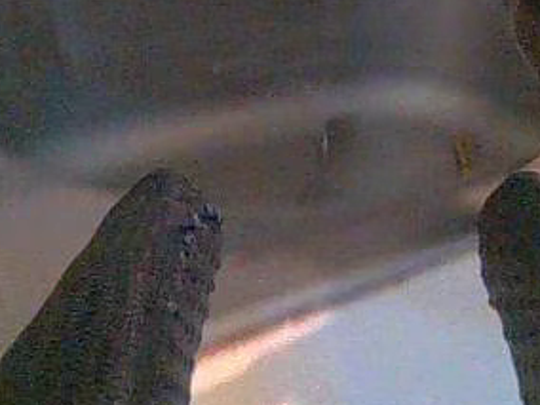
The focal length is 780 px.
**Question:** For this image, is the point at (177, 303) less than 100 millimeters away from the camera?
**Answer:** yes

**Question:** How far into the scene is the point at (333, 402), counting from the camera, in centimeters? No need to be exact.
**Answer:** 17 centimeters

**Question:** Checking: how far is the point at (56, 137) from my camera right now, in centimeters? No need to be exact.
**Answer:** 52 centimeters

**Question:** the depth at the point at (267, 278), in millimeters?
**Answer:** 199 millimeters

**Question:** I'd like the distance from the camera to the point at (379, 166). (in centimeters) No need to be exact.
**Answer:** 60 centimeters

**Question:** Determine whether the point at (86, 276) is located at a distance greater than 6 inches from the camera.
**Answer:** no

